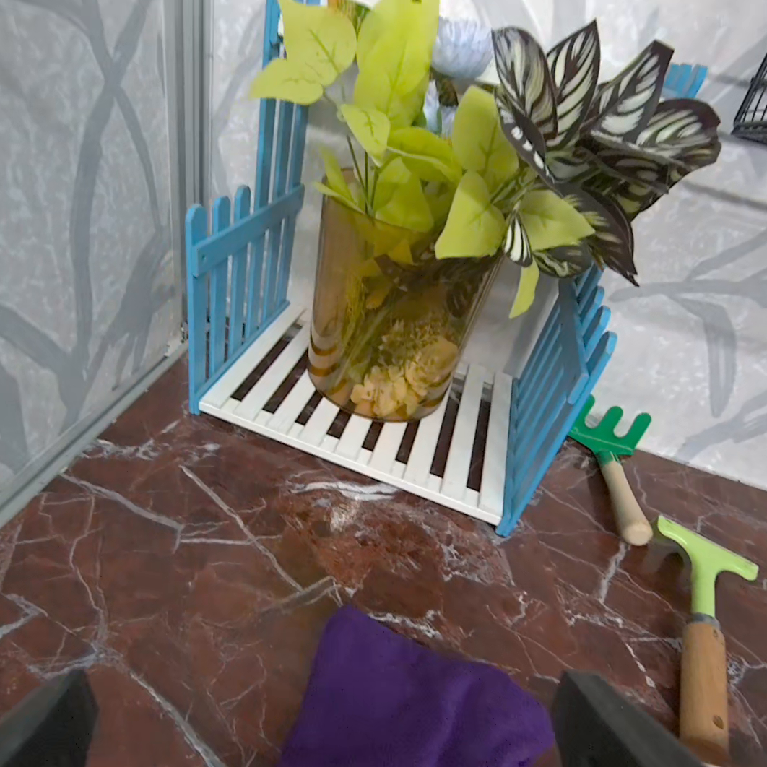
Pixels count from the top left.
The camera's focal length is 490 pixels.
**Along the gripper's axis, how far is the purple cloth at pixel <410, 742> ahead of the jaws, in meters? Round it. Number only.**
0.09

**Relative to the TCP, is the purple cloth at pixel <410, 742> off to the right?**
Yes

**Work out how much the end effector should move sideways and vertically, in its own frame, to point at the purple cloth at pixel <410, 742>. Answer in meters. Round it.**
0.05 right / 0.17 down

